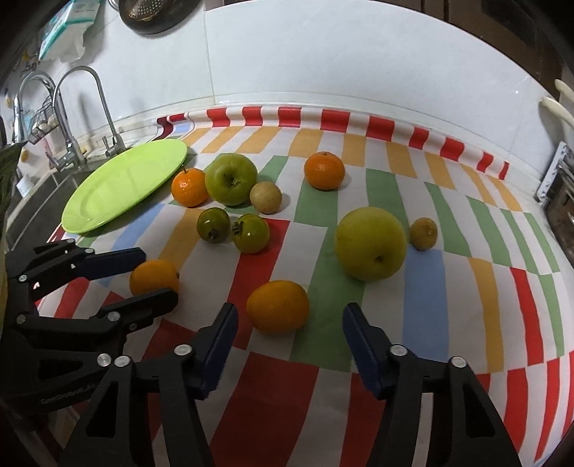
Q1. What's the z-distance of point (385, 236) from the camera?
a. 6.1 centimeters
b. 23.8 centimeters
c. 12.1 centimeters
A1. c. 12.1 centimeters

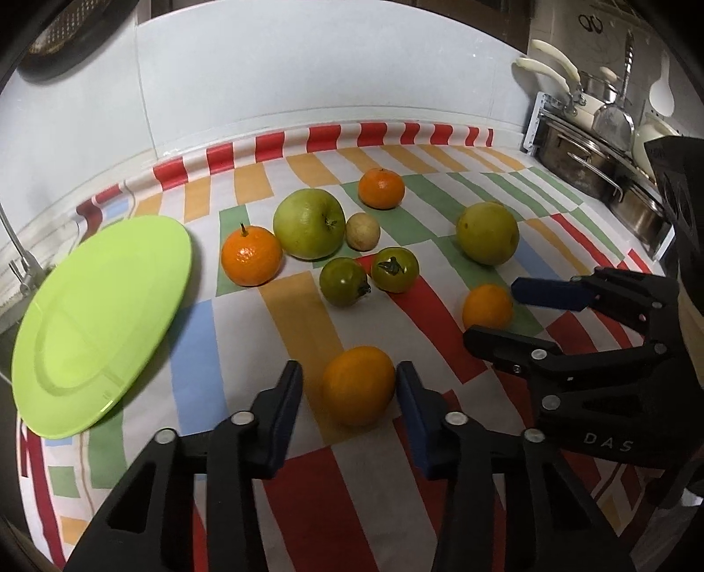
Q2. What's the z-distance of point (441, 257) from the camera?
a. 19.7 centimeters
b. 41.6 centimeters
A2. a. 19.7 centimeters

